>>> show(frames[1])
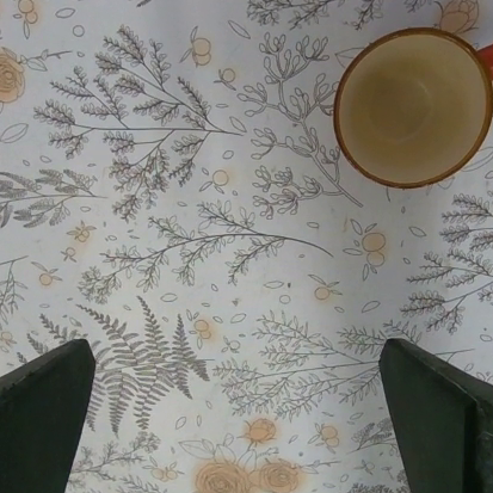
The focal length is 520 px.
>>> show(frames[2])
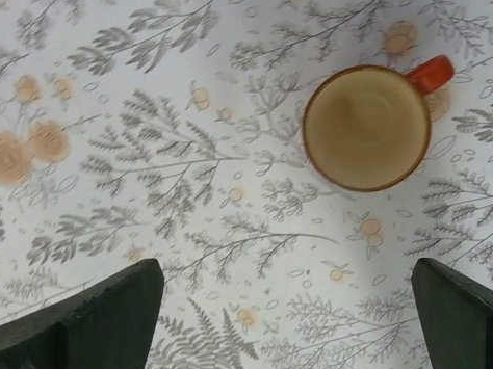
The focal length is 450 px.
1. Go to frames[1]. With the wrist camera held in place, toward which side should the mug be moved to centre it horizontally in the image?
left
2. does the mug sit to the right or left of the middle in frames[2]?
right
